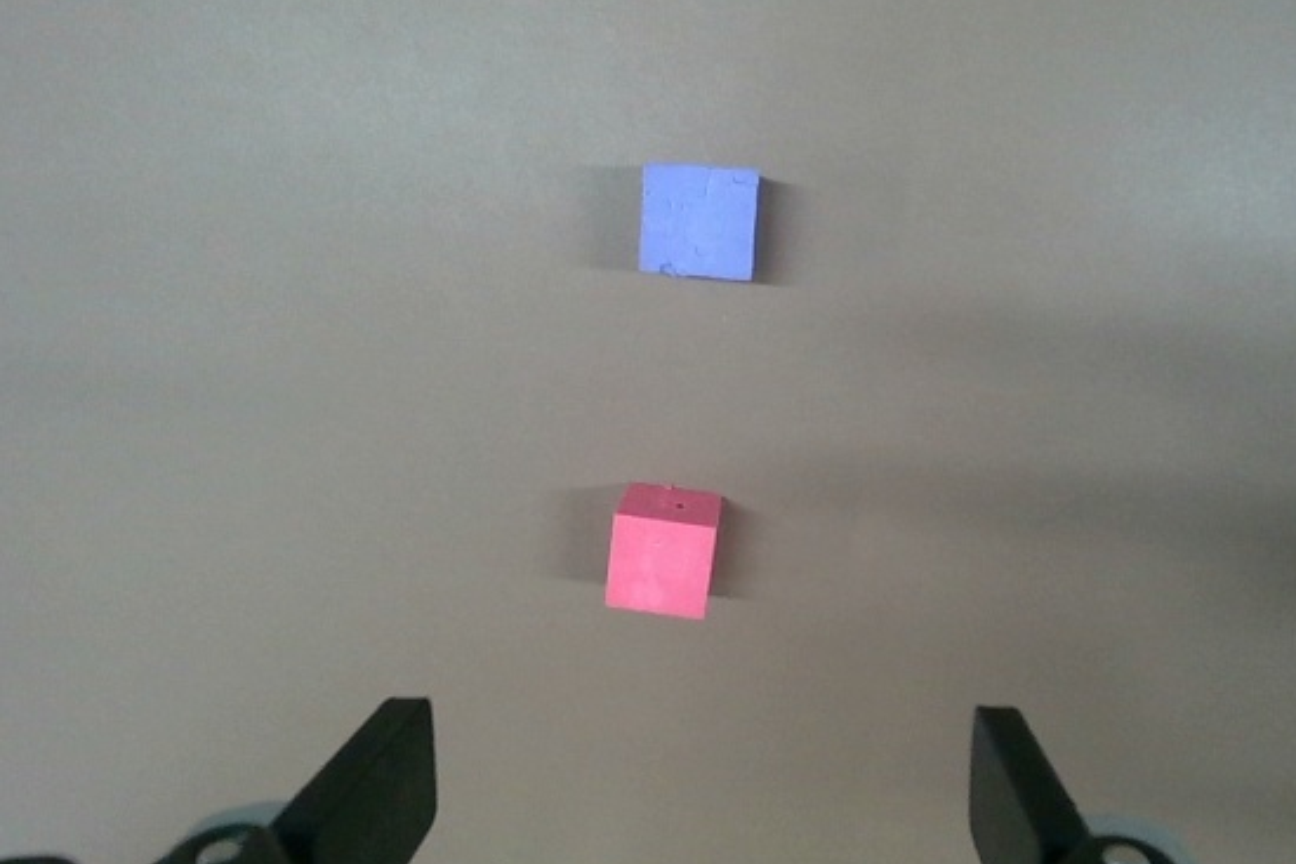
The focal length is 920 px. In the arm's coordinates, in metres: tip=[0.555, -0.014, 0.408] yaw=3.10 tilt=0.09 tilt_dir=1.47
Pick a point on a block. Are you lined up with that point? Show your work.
Block: at (698, 220)
Spot straight below the gripper: (749, 391)
Error right in the picture ≈ -0.024 m
Error up in the picture ≈ 0.104 m
Picture right, in the arm's axes = (cos(yaw), sin(yaw)) = (cos(3.10), sin(3.10)) = (-0.999, 0.042)
Picture up, in the arm's axes = (-sin(yaw), cos(yaw)) = (-0.042, -0.999)
Move = error right × picture right + error up × picture up = -0.024 × (-0.999, 0.042) + 0.104 × (-0.042, -0.999) = (0.020, -0.105) m
New position = tip + move = (0.555, -0.014) + (0.020, -0.105) = (0.575, -0.119) m
Distance to move = √(0.020² + (-0.105)²) = 0.107 m
Lined up (within 0.02 m)? 0.107 ≥ 0.02, so no
